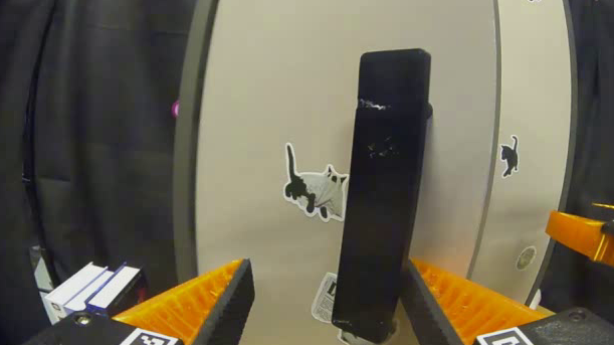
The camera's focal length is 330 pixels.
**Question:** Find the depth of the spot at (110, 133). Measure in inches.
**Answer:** 22.2 in

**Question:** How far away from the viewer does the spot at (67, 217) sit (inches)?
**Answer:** 21.4 in

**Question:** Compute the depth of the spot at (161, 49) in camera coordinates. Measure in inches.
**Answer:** 21.7 in

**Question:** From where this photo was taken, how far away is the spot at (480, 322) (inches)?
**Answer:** 3.4 in

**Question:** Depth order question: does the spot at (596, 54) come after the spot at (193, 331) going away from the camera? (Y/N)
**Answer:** Y

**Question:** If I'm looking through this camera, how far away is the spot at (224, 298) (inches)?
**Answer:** 4.6 in

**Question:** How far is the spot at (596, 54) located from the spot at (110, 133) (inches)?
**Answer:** 49.8 in

